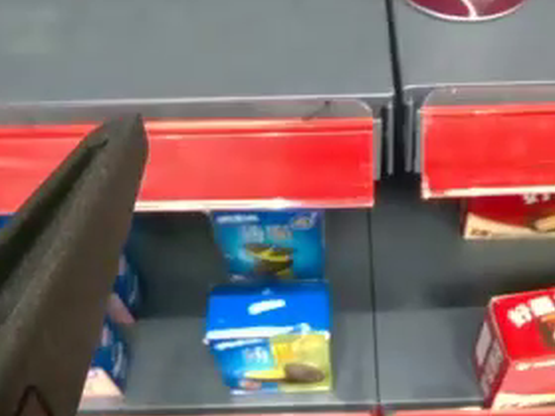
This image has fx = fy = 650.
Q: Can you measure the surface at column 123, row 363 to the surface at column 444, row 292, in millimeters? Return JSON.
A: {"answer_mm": 294}
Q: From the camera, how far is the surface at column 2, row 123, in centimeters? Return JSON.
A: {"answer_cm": 29.9}
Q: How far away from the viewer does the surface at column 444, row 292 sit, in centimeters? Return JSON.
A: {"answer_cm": 60.9}
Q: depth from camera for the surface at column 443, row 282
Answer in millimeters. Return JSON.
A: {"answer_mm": 614}
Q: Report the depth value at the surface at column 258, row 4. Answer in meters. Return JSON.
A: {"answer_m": 0.308}
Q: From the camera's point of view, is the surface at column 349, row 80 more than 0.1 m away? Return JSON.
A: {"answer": true}
